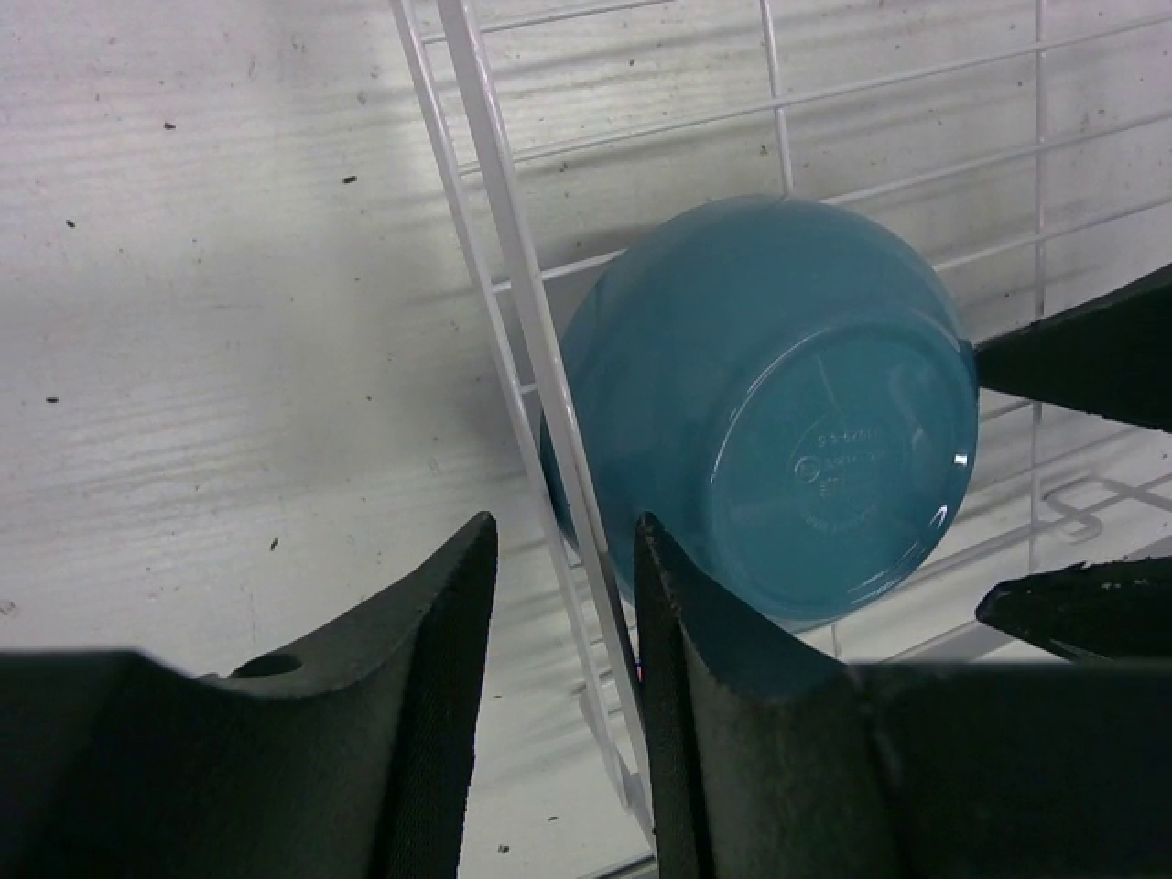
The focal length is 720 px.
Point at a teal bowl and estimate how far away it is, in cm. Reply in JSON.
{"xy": [786, 405], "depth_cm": 14.7}
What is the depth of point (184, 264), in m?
0.179
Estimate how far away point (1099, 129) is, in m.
0.263
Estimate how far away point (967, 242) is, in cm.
25.8
